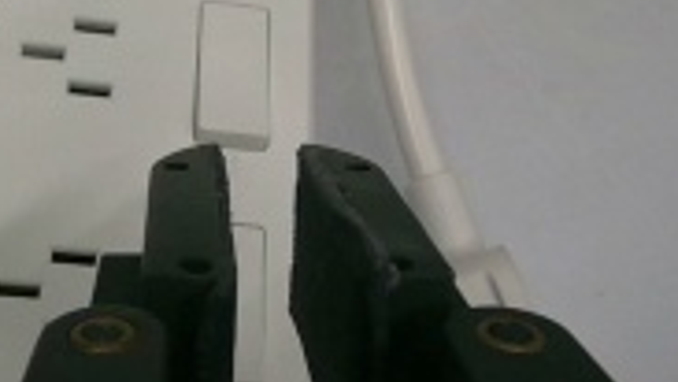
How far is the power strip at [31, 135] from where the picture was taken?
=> About 135 millimeters.
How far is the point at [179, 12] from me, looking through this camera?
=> About 151 millimeters.
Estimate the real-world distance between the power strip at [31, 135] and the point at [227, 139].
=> About 35 millimeters.
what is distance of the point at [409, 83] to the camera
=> About 165 millimeters.
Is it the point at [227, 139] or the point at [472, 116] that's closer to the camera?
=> The point at [227, 139].
